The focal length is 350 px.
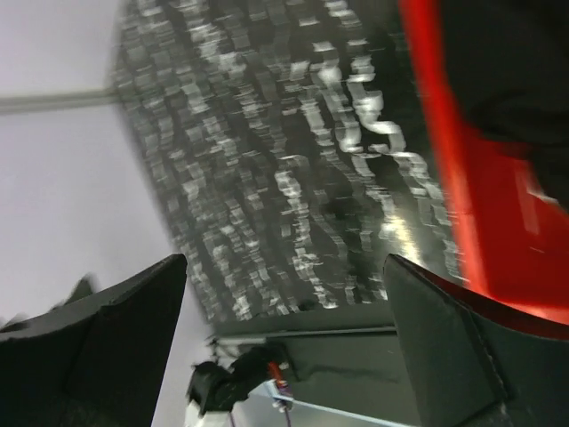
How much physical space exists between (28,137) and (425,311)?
40.41 inches

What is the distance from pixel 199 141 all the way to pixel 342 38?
1.229 ft

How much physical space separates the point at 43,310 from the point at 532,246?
2.980 feet

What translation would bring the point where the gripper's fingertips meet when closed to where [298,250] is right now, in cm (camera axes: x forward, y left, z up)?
(36.1, -1.7, -2.9)

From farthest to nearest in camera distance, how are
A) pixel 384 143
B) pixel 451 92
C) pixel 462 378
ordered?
pixel 384 143 > pixel 451 92 > pixel 462 378

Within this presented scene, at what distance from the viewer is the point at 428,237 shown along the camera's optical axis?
34.0cm

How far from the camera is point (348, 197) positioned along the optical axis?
0.405m

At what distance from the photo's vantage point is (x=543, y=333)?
67 mm

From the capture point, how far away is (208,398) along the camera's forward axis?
57.6cm

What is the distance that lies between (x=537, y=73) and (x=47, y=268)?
3.086ft

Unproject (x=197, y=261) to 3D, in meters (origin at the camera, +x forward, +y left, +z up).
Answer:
(0.828, 0.215, -0.104)

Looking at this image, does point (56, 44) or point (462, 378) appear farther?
point (56, 44)

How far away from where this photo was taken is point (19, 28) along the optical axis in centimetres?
68.0

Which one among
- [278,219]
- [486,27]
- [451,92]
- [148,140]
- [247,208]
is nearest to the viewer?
[486,27]

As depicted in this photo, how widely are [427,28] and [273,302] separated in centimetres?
49.7

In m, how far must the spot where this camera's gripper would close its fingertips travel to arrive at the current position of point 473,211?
0.141

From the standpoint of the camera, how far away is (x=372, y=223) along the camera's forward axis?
1.276 feet

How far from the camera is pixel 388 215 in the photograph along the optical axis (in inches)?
14.50

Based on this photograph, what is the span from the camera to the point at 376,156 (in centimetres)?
35.9

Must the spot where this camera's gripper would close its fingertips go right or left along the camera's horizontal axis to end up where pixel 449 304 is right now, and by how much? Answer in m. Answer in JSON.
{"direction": "right", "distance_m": 0.045}

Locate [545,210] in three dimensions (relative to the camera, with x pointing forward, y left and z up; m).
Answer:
(0.241, -0.180, 0.005)

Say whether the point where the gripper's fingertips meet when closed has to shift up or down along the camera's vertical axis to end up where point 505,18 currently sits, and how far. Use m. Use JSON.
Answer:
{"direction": "up", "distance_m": 0.104}

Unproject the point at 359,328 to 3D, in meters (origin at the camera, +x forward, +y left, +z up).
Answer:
(0.462, -0.095, -0.148)

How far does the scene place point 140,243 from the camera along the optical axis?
912mm

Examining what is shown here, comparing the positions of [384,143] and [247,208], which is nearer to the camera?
[384,143]

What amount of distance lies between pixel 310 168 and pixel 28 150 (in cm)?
77.5
